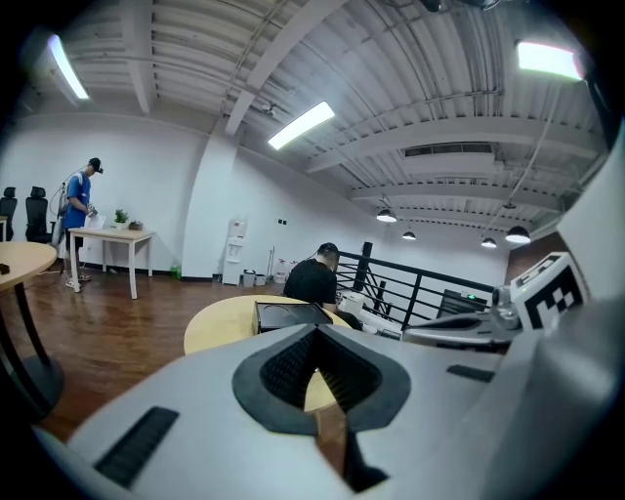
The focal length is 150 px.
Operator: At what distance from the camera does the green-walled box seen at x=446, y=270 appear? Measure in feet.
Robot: Not in view.
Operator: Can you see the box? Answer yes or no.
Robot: Yes.
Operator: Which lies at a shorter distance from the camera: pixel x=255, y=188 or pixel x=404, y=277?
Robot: pixel x=255, y=188
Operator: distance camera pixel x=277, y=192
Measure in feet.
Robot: 10.0
